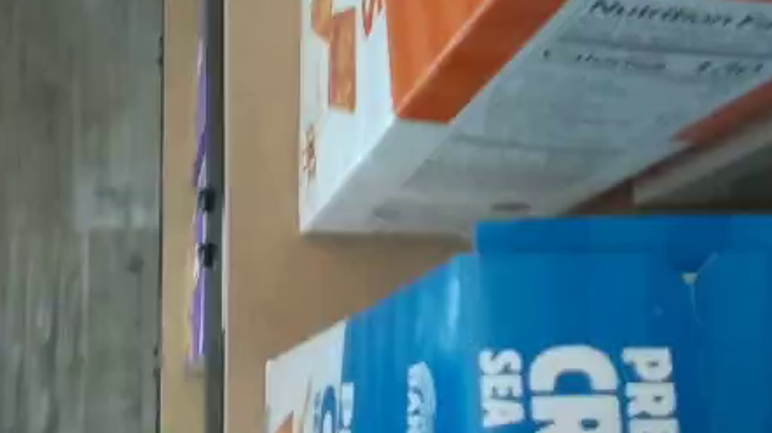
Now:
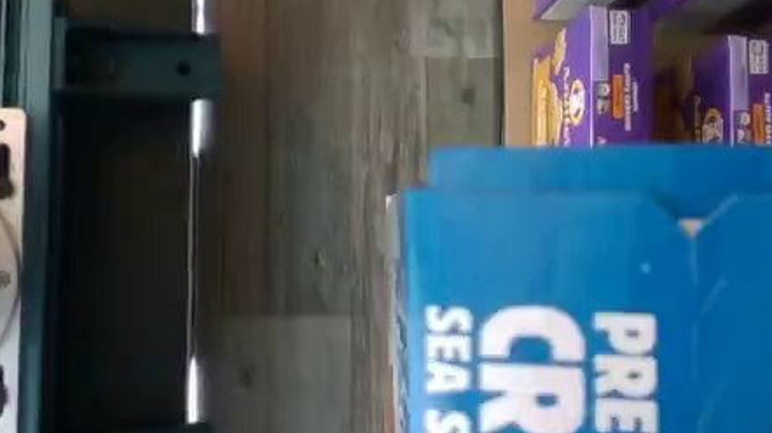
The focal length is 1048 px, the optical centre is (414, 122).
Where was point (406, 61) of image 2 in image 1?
[68, 235]
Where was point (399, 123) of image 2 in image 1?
[58, 297]
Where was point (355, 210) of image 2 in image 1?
[6, 393]
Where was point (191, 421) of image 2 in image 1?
out of view
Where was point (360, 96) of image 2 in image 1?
[17, 272]
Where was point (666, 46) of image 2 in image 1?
hidden
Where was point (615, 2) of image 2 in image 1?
hidden
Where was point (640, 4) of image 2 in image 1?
hidden
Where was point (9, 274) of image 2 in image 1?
out of view
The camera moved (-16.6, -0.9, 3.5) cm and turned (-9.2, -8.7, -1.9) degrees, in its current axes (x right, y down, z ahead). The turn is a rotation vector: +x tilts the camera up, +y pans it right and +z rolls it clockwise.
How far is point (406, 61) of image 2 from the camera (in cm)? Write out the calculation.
Same point in image 1: (68, 235)
Lens distortion: small
Corrected for the turn = (68, 235) rotated by (9.2, 8.7, 1.9) degrees = (238, 56)
Shift in x = 238 - 406 = -168 px
Pixels from centre = 238 - 414 = -176 px
Depth = (focal length · move right - pixels from centre · move ahead) / shift = (1048 · (-16.6) - (-176) · 3.5) / (-168) = (-17396.8 - (-616)) / (-168) = -16780.8 / (-168) = 99.9 cm
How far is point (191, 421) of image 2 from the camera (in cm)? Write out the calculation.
Same point in image 1: out of view, so can't triangulate
Depth by eye ≈ 64.7 cm
